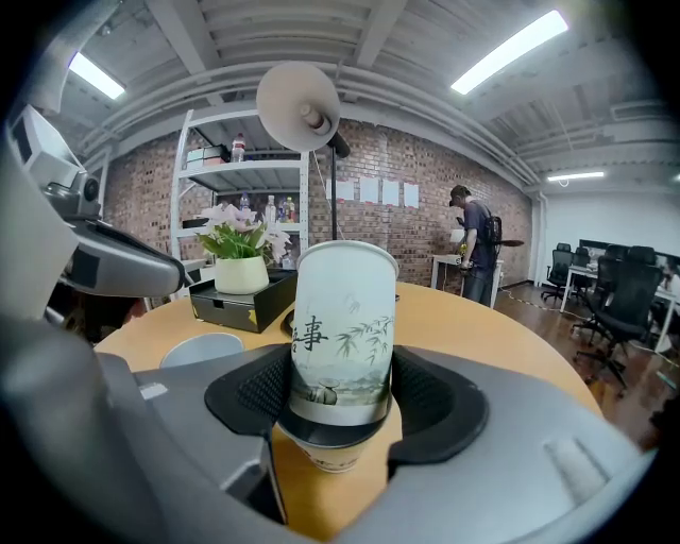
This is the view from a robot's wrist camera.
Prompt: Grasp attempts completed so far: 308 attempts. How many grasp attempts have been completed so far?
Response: 308 attempts.

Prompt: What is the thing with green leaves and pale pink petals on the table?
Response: A potted flowering plant.

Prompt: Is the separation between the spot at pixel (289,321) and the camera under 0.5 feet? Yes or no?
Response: no

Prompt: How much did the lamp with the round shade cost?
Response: Can't tell from the photo.

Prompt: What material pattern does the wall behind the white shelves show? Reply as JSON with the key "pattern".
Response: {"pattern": "brick"}

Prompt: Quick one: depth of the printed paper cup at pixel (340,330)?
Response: 0.2 feet

